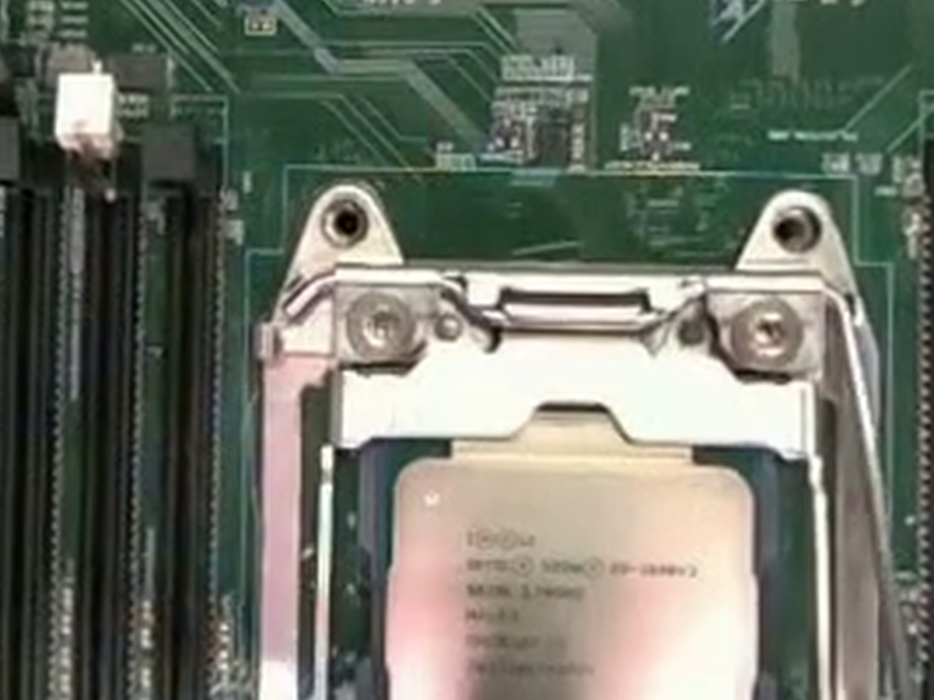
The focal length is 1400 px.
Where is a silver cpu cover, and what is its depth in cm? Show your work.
Pixel: (578, 456)
Edge pixels: (260, 570), (889, 580)
Size in pixels = √((889 - 260)² + (580 - 570)²) = 629 px
Real size ≈ 7.6 cm
Depth = focal length · real size / size in pixels = 1400 · 7.6 / 629 = 16.9 cm
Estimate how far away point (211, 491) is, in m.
0.173
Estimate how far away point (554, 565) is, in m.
0.164
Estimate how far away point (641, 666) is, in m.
0.162
